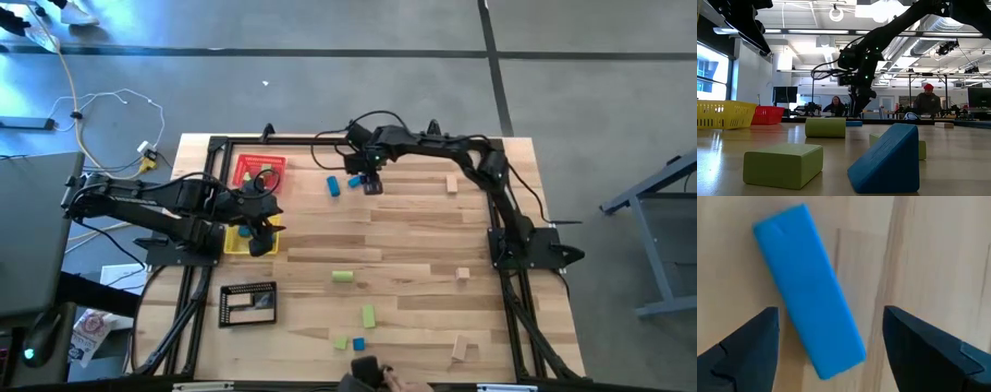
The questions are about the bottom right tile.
(1) How wide is the blue bar @ <808, 290>, so I know how far to open the claw in cm? Answer in JSON.
Solution: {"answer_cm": 2.5}
(2) What is the real-world size of the blue bar @ <808, 290> at its longest in cm? Answer in JSON.
Solution: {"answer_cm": 7.6}
